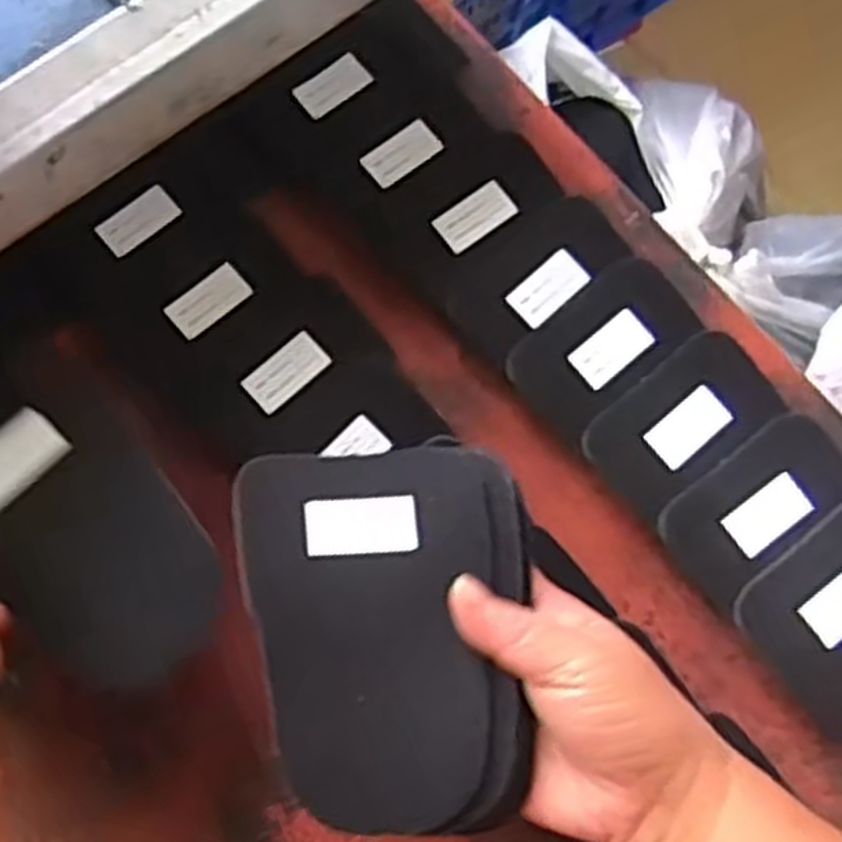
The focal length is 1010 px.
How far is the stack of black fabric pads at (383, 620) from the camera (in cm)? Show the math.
Edge pixels: (388, 450), (386, 835)
Actual size ≈ 14.4 cm
Size in pixels = √((388 - 386)² + (835 - 450)²) = 385 px
Distance from the camera = focal length × actual size / size in pixels = 1010 × 14.4 / 385 = 37.8 cm
